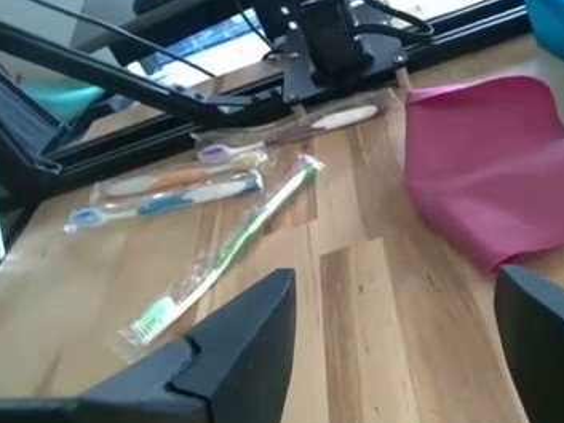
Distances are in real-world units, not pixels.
How much is the distance from the spot at pixel (237, 251) to the spot at pixel (253, 72)? Round it. Reply in plain English.
Answer: Looks like 14 inches.
How far from the camera would you say the spot at pixel (291, 40) is? Round it. Reply in plain English.
Answer: The camera is 24 inches from the spot at pixel (291, 40).
How far does the camera sit from the spot at pixel (253, 72)? Round it. Reply in plain English.
Answer: It's 26 inches away.
How far into the scene is the spot at pixel (456, 187), counting from the camera? Round it. Reply in plain English.
Answer: Looks like 12 inches.
